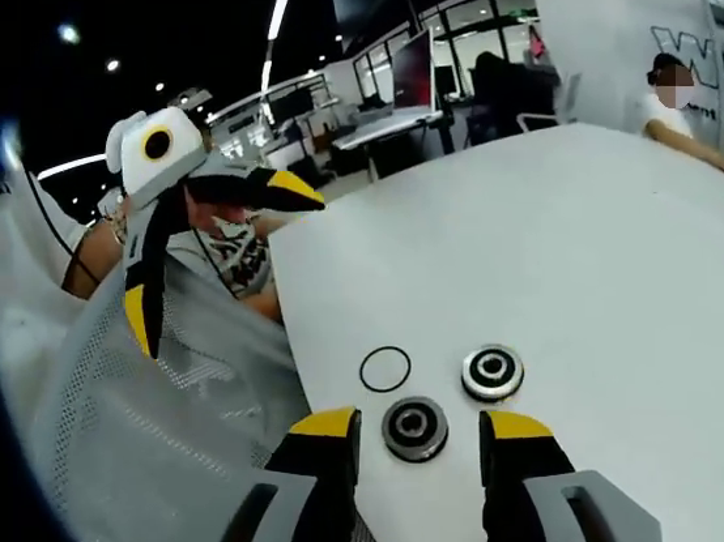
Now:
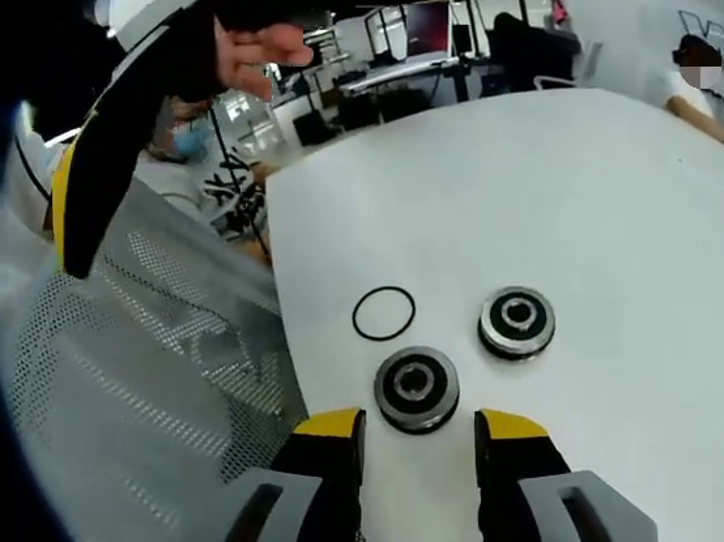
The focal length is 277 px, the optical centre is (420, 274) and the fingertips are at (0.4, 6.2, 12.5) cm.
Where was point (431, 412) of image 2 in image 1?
[427, 444]
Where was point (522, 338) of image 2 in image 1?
[496, 386]
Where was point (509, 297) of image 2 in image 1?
[484, 353]
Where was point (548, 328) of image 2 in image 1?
[516, 376]
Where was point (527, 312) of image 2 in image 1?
[499, 365]
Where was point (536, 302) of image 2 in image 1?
[507, 356]
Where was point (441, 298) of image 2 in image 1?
[432, 349]
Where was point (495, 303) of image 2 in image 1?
[474, 359]
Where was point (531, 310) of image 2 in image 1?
[502, 363]
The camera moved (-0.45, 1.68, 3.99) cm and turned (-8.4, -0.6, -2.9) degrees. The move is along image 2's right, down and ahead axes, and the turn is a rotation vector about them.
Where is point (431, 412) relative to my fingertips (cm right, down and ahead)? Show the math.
In image 1: (427, 444)
Lens distortion: too large to triangulate
Depth ~ 11.5 cm
Right of the camera ~ 0.5 cm
Down from the camera ~ 6.3 cm
Offset = (right, down, depth) - fingertips = (0.5, 6.3, 11.5) - (0.4, 6.2, 12.5) = (0.1, 0.1, -1.0) cm
Is that point where the fingertips would close? yes
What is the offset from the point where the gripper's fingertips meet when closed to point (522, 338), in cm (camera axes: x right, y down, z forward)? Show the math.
In image 1: (496, 386)
Lens distortion: small
Corrected for the turn = (496, 386) rotated by (8.4, 0.6, 2.9) degrees = (491, 345)
Disparity in x = 491 - 522 = -31 px
Pixels from centre = 491 - 420 = 71 px
Depth = (focal length * move right - pixels from centre * move ahead) / disparity = (277 * (-0.45) - 71 * 3.99) / (-31) = (-124.65 - 283.29) / (-31) = -407.94 / (-31) = 13.2 cm
Right of the camera ~ 5.2 cm
Down from the camera ~ 3.3 cm
Offset = (right, down, depth) - fingertips = (5.2, 3.3, 13.2) - (0.4, 6.2, 12.5) = (4.8, -2.9, 0.7) cm
Is that point where the fingertips would close? no
